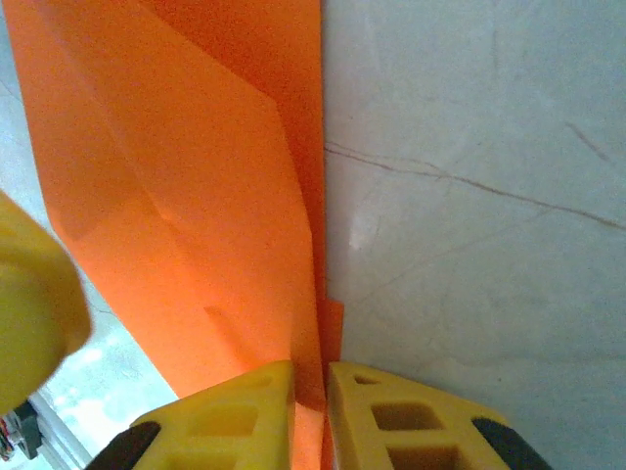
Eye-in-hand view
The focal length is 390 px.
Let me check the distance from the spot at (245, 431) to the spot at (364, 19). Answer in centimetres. About 7.5 cm.
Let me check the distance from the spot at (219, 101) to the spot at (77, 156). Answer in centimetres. About 6.1 cm.
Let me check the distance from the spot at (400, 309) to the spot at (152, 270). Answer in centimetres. About 7.5 cm.
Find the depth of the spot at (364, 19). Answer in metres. About 0.060 m.
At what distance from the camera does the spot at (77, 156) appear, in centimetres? About 11.2 cm.
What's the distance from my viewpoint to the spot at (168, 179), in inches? About 3.7 in.
